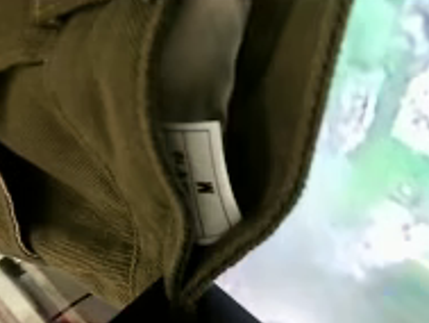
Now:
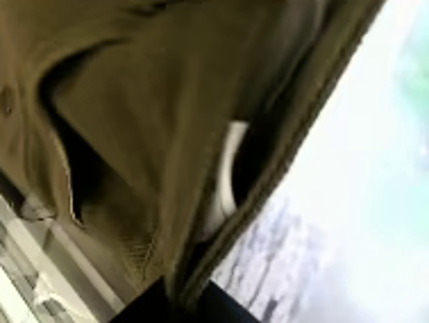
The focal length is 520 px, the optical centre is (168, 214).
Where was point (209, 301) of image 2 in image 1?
on the gripper
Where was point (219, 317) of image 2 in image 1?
on the gripper
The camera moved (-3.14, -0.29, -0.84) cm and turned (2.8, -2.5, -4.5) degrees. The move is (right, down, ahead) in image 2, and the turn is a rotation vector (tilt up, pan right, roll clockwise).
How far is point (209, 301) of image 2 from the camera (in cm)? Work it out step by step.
In image 1: it moves with the camera, so can't triangulate
Depth ≈ 14.3 cm
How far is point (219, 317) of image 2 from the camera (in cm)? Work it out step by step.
In image 1: it moves with the camera, so can't triangulate
Depth ≈ 13.3 cm
